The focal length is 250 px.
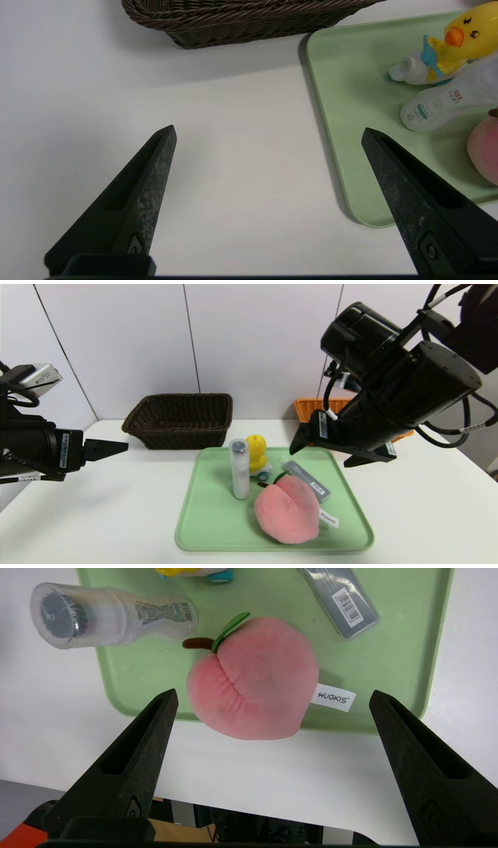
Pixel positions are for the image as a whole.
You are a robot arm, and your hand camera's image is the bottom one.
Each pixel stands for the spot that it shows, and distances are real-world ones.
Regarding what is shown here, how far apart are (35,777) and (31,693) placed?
0.180m

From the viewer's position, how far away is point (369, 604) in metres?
0.222

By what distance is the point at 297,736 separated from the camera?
0.299 metres

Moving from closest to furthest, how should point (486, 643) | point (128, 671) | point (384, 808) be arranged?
point (486, 643) → point (384, 808) → point (128, 671)

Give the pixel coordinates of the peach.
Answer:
(252, 680)

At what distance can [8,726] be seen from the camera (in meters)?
0.447

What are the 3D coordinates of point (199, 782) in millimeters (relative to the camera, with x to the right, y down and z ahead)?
(-75, 105, 364)

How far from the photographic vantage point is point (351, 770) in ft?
0.966

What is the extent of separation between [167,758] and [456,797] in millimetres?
353

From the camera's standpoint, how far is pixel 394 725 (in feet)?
0.319

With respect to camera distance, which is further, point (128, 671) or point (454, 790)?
point (128, 671)

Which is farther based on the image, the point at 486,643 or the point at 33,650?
the point at 33,650

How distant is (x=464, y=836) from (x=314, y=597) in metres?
0.232

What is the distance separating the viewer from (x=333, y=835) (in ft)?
1.111

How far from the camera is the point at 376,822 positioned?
30.7 centimetres

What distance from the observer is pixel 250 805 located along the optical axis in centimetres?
35.3

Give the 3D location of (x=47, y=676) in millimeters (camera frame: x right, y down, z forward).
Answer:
(-309, -50, 381)

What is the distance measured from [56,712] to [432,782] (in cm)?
49.0
